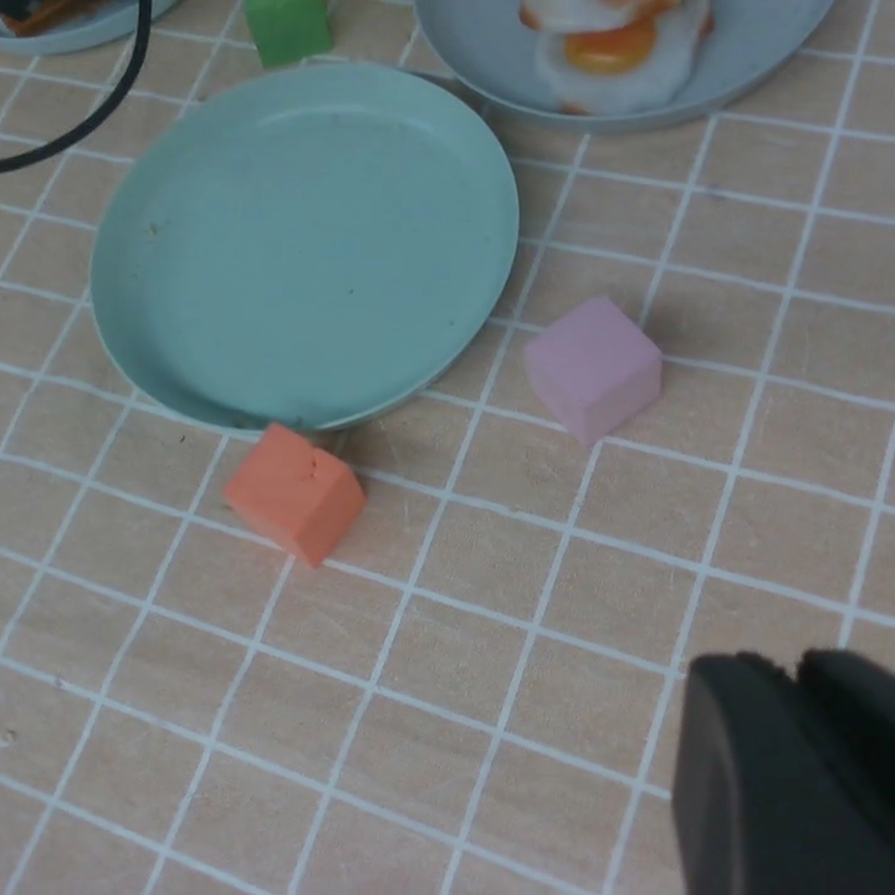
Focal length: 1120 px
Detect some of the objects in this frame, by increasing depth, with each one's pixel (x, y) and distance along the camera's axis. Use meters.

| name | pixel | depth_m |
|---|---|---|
| purple block | [593, 368] | 0.403 |
| orange block | [292, 492] | 0.410 |
| fried egg toy | [638, 66] | 0.486 |
| light green plate | [307, 247] | 0.495 |

